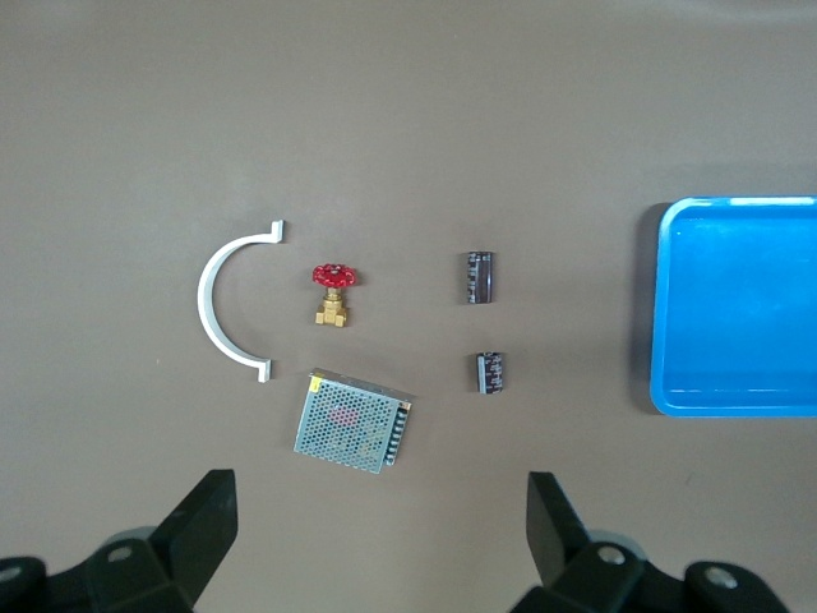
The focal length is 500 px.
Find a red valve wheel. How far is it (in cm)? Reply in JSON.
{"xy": [333, 275], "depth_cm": 58.5}
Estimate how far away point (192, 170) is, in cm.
60.4
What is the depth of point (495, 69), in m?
0.585
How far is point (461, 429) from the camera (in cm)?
64.0
